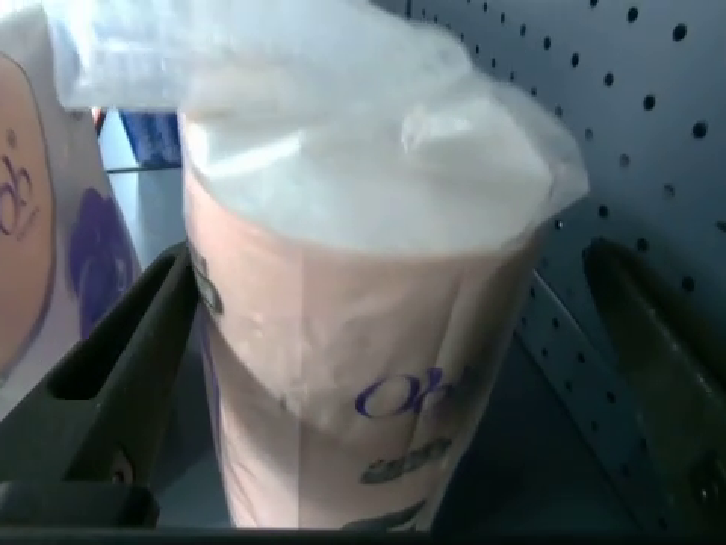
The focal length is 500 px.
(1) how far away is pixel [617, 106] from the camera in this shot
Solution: roughly 0.215 m
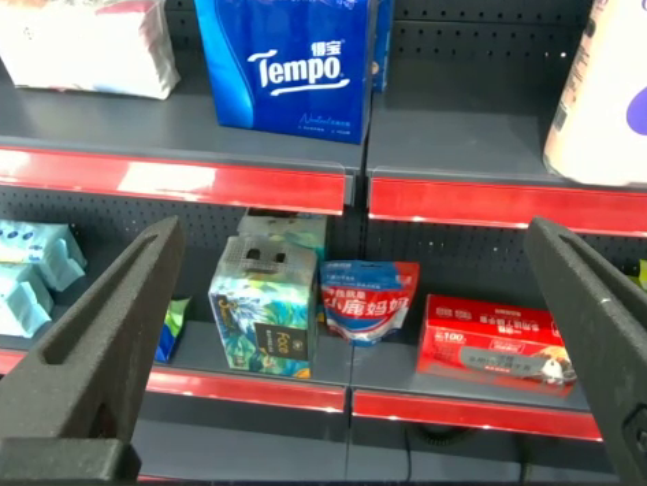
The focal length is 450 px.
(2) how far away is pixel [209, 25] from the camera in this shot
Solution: roughly 0.415 m
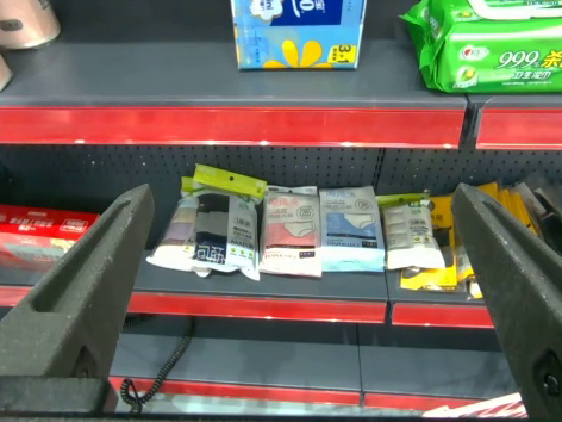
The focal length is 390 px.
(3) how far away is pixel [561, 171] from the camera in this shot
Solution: roughly 0.863 m
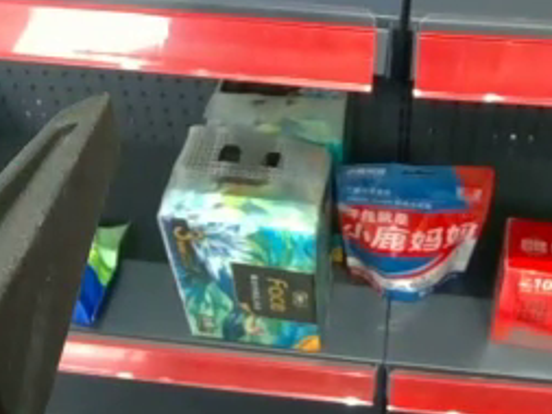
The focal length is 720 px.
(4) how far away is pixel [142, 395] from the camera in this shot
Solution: roughly 1.107 m
